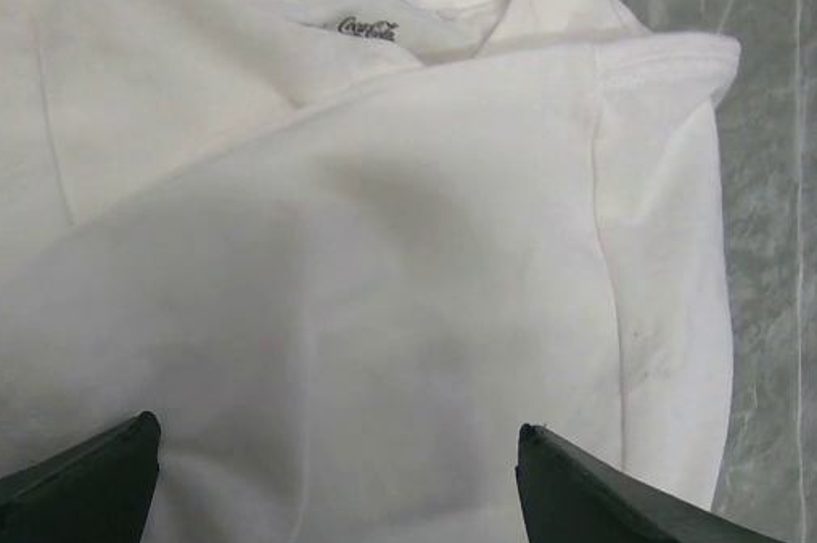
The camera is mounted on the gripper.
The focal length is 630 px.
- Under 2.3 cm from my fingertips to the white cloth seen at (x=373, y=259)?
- no
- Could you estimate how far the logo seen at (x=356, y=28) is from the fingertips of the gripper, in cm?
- 11.5 cm
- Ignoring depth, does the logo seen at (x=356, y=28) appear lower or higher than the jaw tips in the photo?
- higher
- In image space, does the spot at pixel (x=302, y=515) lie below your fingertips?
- yes
